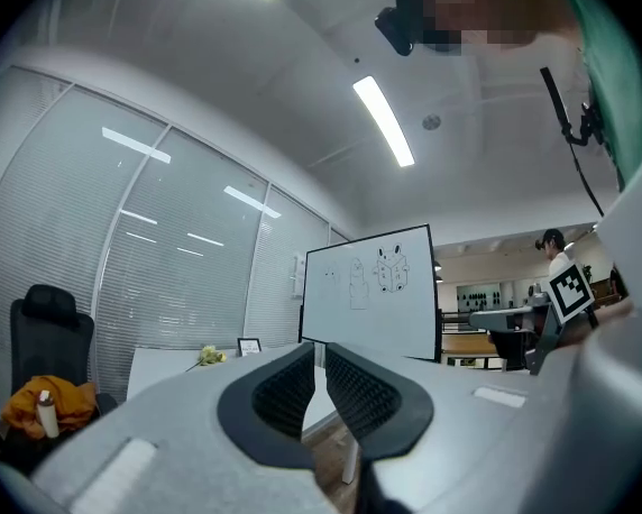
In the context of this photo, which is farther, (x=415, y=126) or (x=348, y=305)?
(x=415, y=126)

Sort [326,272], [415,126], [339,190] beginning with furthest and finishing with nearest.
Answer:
1. [339,190]
2. [415,126]
3. [326,272]

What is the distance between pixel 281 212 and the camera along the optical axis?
1823mm

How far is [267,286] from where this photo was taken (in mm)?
1557

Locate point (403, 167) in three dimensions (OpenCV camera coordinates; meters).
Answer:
(1.497, -1.629, 2.719)

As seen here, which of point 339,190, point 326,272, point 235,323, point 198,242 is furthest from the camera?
point 339,190

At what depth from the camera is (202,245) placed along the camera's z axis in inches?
44.72

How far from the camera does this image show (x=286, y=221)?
1.870 metres

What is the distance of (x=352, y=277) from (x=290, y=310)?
0.791m

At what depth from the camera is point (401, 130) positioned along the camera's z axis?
1438 mm

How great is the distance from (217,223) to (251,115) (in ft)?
4.763

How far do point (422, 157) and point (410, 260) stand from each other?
8.086 feet

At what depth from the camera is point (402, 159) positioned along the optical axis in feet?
5.989

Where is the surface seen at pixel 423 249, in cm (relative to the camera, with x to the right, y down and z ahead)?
(69.9, -5.2, 105.6)

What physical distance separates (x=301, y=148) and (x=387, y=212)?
2.116 meters

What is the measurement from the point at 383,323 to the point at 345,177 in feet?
9.290

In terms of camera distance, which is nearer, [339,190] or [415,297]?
[415,297]

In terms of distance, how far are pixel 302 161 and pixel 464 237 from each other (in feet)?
9.179

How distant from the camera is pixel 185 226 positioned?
3.421ft

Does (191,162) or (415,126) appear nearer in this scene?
(191,162)

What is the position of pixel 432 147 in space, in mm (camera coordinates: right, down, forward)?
(1810, -1787, 2198)

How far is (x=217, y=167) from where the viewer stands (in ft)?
4.169

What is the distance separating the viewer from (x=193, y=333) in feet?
3.208
